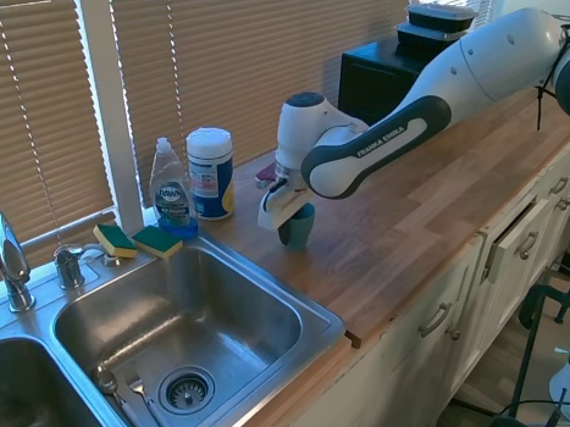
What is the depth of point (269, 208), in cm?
93.2
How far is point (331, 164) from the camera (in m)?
0.79
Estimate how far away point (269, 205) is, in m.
0.93
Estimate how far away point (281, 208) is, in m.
0.96
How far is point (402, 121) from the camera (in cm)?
72.9
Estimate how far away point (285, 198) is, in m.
0.94
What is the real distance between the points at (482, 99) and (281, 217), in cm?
42.0
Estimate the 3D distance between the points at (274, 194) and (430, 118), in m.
0.33
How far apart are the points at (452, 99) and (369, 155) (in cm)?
14.3
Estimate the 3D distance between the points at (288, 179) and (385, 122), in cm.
24.9
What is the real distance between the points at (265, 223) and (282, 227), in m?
0.10
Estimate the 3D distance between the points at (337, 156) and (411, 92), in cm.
14.8
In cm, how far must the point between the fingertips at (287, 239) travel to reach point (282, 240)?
2.0
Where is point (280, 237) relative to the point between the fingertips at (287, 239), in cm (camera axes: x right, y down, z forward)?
-1.7, -0.7, -1.9
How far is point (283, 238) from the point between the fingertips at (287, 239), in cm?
2.7
